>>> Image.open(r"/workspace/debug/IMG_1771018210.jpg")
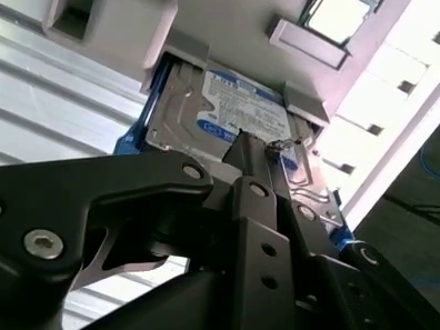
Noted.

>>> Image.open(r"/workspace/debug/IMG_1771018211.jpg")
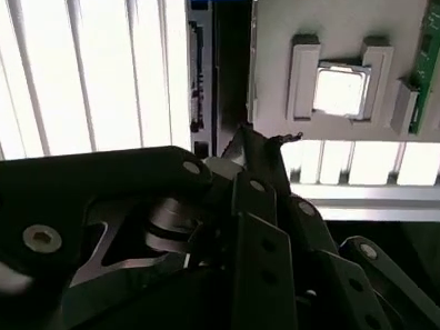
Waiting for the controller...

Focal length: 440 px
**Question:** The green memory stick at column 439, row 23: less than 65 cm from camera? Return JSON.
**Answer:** {"result": true}

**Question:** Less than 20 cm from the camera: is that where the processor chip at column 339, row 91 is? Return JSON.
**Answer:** {"result": false}

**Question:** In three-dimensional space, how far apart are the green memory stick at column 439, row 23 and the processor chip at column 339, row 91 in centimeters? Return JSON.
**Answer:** {"result_cm": 7.1}

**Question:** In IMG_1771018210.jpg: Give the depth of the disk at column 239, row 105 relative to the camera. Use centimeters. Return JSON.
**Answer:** {"result_cm": 26.7}

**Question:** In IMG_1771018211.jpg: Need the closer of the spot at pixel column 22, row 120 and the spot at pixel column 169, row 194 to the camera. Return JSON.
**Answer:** {"result": "spot at pixel column 169, row 194"}

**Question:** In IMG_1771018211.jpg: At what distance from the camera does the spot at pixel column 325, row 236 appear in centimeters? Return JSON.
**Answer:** {"result_cm": 11.6}

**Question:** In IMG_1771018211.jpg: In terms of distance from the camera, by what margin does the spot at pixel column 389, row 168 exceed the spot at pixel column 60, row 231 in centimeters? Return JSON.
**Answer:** {"result_cm": 27.6}

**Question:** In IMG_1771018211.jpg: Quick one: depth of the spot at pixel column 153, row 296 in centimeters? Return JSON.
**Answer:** {"result_cm": 7.6}

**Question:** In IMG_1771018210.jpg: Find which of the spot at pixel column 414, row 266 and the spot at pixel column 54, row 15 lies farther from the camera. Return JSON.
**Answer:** {"result": "spot at pixel column 414, row 266"}

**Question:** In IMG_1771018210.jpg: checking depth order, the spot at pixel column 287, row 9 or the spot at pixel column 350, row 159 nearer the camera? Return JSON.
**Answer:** {"result": "spot at pixel column 287, row 9"}

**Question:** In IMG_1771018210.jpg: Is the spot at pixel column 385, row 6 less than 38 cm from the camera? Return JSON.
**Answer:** {"result": true}

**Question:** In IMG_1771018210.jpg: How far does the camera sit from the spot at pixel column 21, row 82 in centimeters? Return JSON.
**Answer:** {"result_cm": 33.9}

